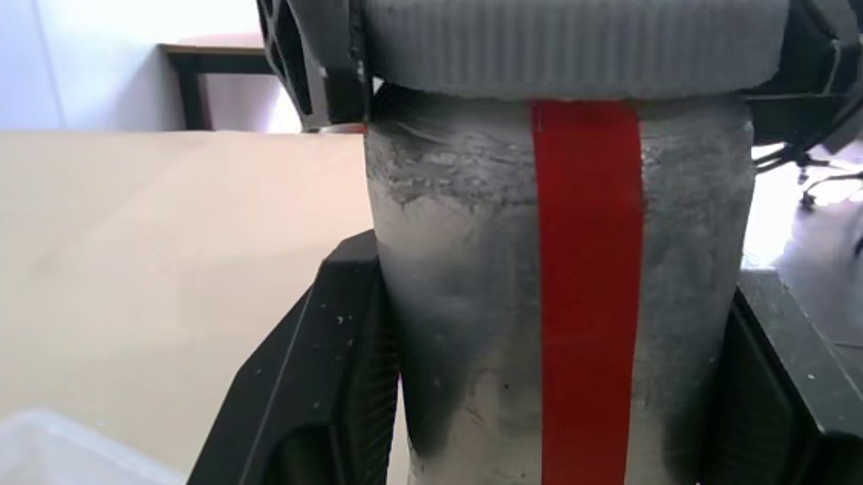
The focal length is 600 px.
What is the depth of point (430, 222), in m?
0.07
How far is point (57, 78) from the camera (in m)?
0.94
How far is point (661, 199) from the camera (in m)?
0.06
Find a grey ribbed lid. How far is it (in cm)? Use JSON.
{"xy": [491, 29], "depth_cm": 5.7}
